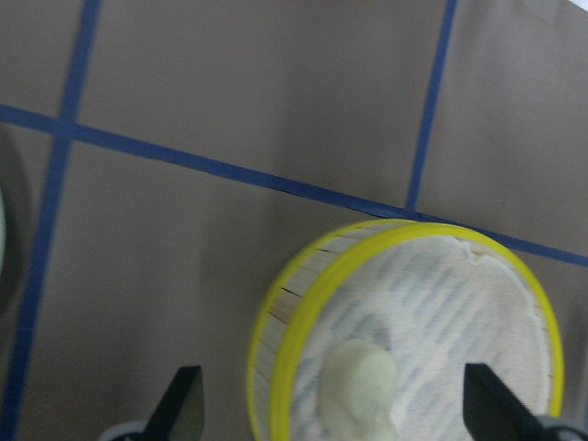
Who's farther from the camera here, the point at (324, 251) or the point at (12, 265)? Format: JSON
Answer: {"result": "point at (324, 251)"}
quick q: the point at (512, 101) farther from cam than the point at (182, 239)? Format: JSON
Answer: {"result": true}
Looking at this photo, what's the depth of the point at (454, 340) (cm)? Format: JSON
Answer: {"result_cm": 31.2}
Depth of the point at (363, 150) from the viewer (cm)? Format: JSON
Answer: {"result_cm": 32.3}
